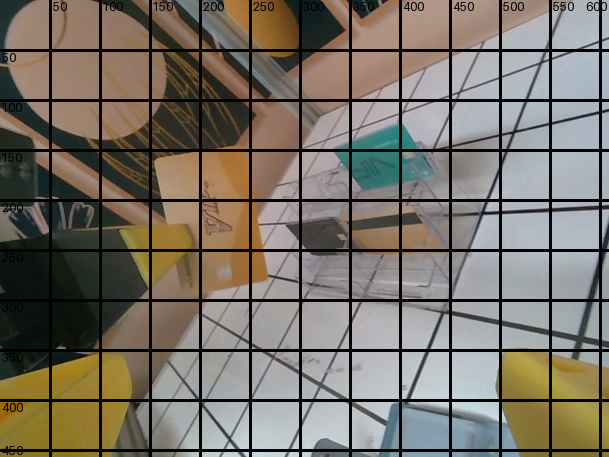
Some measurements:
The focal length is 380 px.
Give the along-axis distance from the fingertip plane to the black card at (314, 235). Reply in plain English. About 31.0 centimetres, forward only.
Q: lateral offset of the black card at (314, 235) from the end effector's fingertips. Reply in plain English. For the black card at (314, 235): 0.8 centimetres right.
